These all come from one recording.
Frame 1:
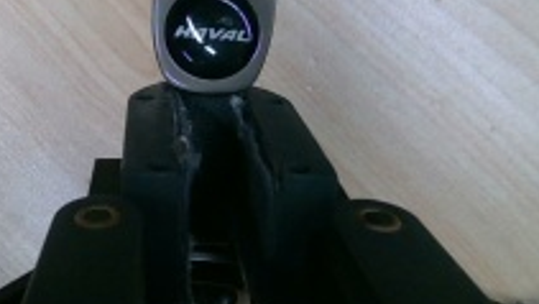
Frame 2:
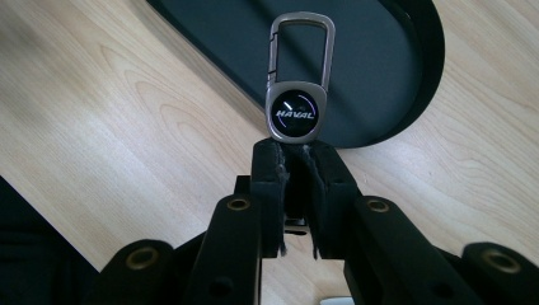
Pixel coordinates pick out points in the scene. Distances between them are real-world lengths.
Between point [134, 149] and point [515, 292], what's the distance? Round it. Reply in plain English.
That's roughly 25 centimetres.

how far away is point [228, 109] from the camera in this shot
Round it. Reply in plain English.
24 centimetres, roughly.

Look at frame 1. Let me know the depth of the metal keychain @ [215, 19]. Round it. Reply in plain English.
It's about 8 centimetres away.

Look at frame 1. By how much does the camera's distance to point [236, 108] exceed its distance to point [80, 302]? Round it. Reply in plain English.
4 centimetres farther.

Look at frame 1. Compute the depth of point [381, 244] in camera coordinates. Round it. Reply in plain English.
About 7 centimetres from the camera.

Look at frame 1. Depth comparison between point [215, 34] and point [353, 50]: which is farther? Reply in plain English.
Point [353, 50] is deeper.

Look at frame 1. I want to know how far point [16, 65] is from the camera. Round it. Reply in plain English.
I'd estimate 16 centimetres.

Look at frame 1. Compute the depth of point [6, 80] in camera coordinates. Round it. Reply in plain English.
Around 16 centimetres.

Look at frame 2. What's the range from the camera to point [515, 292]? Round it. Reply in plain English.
I'd say 5 centimetres.

